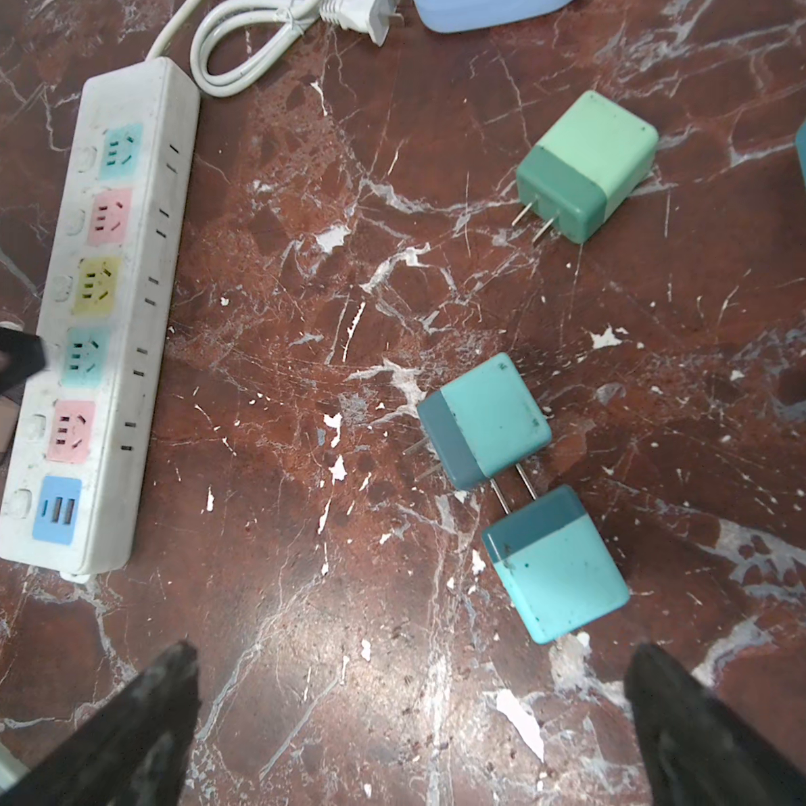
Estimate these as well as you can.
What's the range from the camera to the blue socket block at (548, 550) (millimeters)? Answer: 176 mm
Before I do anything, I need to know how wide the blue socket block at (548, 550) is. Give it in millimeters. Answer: 40 mm
